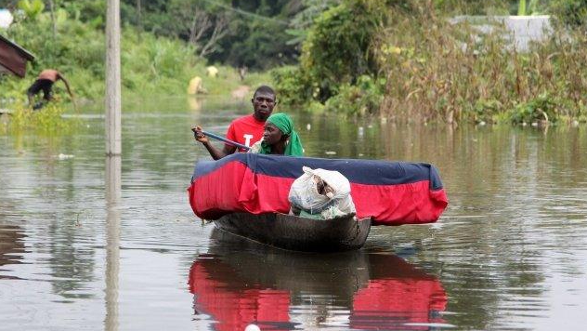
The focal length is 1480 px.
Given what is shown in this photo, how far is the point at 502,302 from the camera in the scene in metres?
10.5

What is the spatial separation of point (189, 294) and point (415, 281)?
6.16ft

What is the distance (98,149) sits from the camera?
27.9m

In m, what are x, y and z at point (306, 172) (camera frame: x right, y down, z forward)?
(0.11, 0.06, 12.80)

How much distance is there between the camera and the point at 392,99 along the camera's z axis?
1593 inches

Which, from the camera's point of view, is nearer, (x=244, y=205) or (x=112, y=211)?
(x=244, y=205)

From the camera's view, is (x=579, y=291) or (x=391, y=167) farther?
(x=391, y=167)

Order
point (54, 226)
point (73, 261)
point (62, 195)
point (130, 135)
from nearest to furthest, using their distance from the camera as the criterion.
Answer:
point (73, 261), point (54, 226), point (62, 195), point (130, 135)

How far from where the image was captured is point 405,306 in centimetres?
1039

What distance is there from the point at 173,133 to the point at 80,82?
2963 centimetres

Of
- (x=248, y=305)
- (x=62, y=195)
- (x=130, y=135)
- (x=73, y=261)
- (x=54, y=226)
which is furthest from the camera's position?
(x=130, y=135)

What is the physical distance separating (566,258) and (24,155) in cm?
1471

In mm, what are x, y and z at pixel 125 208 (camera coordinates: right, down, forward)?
(-1921, 495, 16972)

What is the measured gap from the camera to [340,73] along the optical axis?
51.4 metres

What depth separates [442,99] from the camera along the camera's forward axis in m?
37.7

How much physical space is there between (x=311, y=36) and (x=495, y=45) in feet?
45.2

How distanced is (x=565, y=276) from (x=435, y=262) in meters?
1.32

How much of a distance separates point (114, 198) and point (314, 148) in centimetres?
1091

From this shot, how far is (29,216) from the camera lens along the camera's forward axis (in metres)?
16.2

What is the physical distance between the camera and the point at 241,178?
13263mm

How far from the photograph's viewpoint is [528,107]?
3701 cm

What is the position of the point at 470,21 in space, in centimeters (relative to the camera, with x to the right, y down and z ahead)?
(486, -394, 4063)
